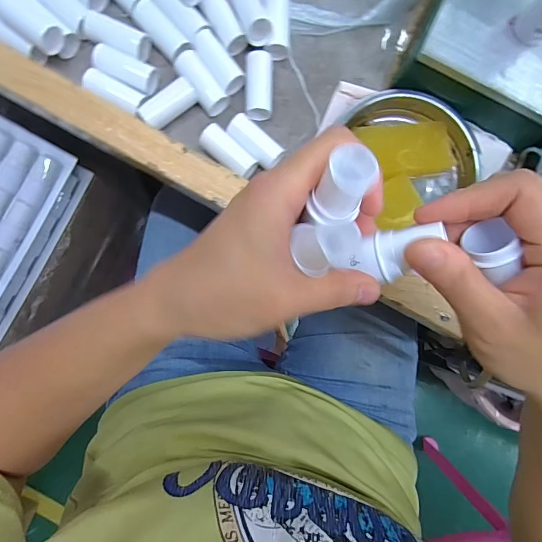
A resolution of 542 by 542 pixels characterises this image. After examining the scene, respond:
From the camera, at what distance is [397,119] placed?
1.053 ft

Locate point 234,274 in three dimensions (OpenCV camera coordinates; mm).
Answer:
(-16, 2, 161)

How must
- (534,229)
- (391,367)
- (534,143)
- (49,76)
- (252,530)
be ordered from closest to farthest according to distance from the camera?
(534,229)
(252,530)
(49,76)
(534,143)
(391,367)

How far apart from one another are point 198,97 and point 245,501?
294 millimetres

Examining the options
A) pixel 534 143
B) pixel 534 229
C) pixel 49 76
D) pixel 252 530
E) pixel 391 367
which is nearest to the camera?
pixel 534 229

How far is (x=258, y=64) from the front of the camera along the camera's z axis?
303 mm

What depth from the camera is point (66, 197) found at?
0.472 m

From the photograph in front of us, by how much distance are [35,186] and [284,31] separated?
316 mm

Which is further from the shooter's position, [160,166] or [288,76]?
[288,76]

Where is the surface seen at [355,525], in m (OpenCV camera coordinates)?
(0.054, 0.163, 0.222)

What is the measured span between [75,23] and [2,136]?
0.196 metres

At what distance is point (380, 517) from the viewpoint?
0.788ft

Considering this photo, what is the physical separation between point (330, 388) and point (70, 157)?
1.325 feet

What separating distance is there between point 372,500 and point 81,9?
17.95 inches

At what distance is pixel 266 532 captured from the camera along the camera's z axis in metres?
0.195

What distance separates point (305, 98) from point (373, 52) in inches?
2.77

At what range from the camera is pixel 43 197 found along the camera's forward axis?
42.4 centimetres

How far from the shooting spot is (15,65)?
0.903ft

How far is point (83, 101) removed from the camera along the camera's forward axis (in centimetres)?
28.2

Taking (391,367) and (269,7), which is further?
(391,367)

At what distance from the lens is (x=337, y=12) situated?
0.328m

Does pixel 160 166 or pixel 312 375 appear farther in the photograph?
pixel 312 375

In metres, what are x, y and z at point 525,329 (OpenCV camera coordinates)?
(0.111, 0.026, 0.160)
